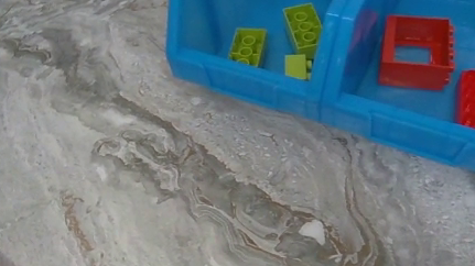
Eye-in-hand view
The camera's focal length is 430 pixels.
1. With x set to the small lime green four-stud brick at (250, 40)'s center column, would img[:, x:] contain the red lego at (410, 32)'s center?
Yes
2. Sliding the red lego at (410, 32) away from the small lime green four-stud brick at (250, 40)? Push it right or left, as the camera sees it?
Right
